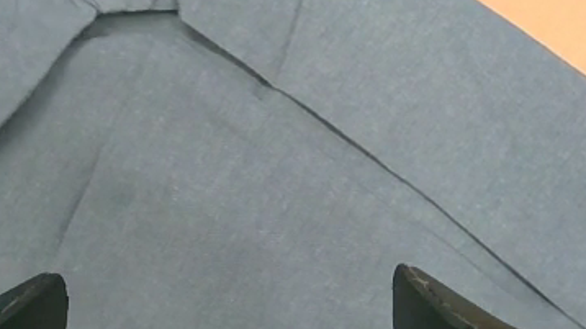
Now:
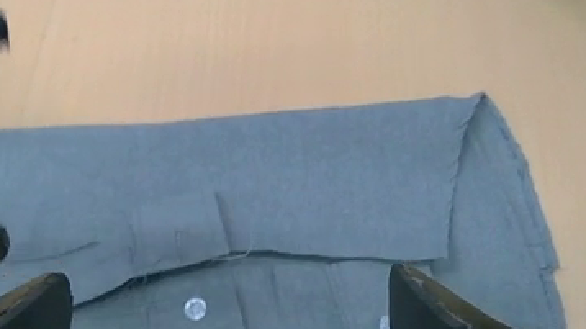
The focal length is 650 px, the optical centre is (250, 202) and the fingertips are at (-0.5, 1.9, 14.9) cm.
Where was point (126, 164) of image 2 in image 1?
[545, 128]
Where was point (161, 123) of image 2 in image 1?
out of view
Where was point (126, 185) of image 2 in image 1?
[526, 157]
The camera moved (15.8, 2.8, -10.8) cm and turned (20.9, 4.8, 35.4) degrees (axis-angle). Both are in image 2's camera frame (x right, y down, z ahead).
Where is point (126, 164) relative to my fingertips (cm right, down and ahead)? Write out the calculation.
Match in image 1: (545, 128)
Lens distortion: small
Corrected for the turn = (545, 128) rotated by (-20.9, -4.8, -35.4) degrees = (457, 216)
Disparity in x = 457 - 126 = 331 px
Pixels from centre = 457 - 250 = 207 px
Depth = (focal length * move right - pixels from centre * move ahead) / disparity = (650 * 15.8 - 207 * (-10.8)) / 331 = (10270 - (-2235.6)) / 331 = 12505.6 / 331 = 37.8 cm
Right of the camera = (x - centre x) * depth / focal length = (126 - 250) * 37.8 / 650 = -7.2 cm
Down from the camera = (y - centre y) * depth / focal length = (164 - 202) * 37.8 / 650 = -2.2 cm
Offset = (right, down, depth) - fingertips = (-7.2, -2.2, 37.8) - (-0.5, 1.9, 14.9) = (-6.7, -4.1, 22.9) cm
Between the fingers? no
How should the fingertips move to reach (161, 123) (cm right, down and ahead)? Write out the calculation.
Match in image 1: out of view, so can't triangulate
Depth by eye ≈ 39.3 cm
Right of the camera = (x - centre x) * depth / focal length = (161 - 250) * 39.3 / 650 = -5.4 cm
Down from the camera = (y - centre y) * depth / focal length = (123 - 202) * 39.3 / 650 = -4.8 cm
Offset = (right, down, depth) - fingertips = (-5.4, -4.8, 39.3) - (-0.5, 1.9, 14.9) = (-4.9, -6.7, 24.4) cm
Between the fingers? no
